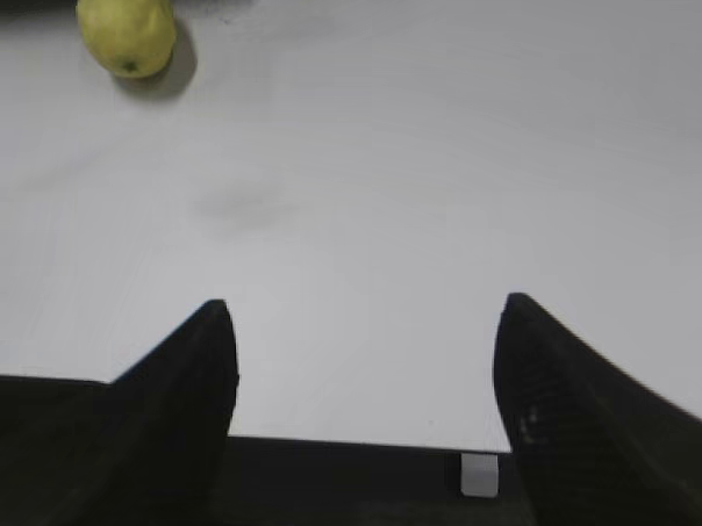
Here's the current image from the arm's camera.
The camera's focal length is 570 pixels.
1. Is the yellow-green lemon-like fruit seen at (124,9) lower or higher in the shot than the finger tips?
higher
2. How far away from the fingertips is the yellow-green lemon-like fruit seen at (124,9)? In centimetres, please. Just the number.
34
